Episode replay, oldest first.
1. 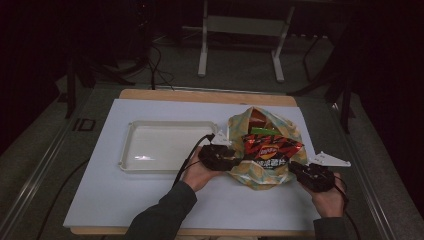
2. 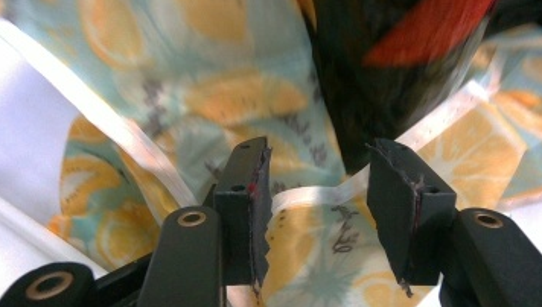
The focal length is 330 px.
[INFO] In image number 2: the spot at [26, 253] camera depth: 16.6 cm.
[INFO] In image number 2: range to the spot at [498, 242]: 6.2 cm.
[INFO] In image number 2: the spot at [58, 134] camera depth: 21.3 cm.
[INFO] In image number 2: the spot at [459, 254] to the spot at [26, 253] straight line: 18.9 cm.
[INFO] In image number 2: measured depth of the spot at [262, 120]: 14.1 cm.
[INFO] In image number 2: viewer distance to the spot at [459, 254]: 6.7 cm.
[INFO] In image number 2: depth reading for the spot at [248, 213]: 7.6 cm.
